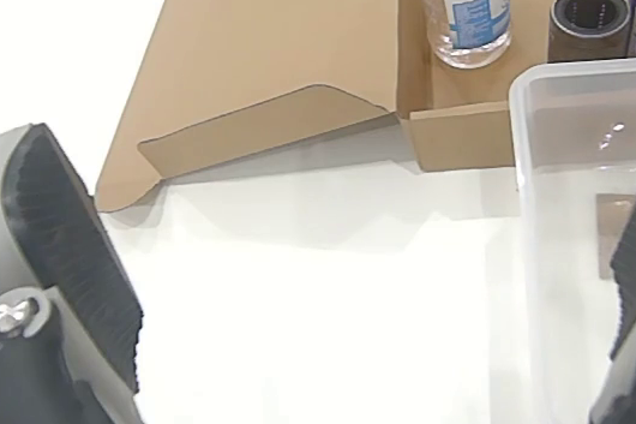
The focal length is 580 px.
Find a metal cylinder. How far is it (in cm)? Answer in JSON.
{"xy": [587, 27], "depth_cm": 39.2}
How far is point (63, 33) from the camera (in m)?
0.62
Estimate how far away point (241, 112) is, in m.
0.38
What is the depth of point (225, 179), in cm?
45.5
